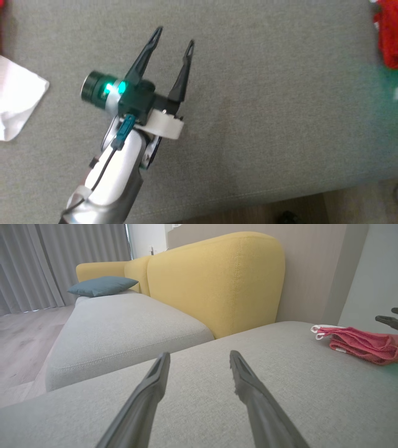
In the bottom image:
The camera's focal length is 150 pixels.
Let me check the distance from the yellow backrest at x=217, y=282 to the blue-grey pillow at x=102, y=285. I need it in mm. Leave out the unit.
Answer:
1205
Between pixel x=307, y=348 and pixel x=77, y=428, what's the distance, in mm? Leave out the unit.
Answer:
448
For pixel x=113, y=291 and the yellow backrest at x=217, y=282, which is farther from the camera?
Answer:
pixel x=113, y=291
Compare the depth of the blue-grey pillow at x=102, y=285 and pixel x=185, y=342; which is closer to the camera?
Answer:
pixel x=185, y=342
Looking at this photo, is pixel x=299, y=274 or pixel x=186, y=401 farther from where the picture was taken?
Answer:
pixel x=299, y=274
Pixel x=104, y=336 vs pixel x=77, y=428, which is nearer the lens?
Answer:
pixel x=77, y=428
